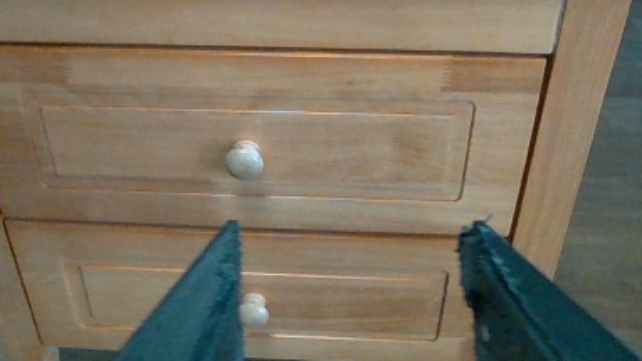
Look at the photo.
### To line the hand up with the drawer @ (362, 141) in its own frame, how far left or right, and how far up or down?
To center the drawer @ (362, 141) on the tool axis, the gripper moves 4.2 cm right and 18.8 cm down.

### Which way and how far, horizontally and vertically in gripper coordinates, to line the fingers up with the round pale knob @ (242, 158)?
Move the gripper 3.8 cm left and 19.4 cm down.

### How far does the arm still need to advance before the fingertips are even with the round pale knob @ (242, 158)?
28.6 cm from the fingertips.

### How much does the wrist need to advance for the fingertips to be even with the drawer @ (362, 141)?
29.7 cm along the approach axis.

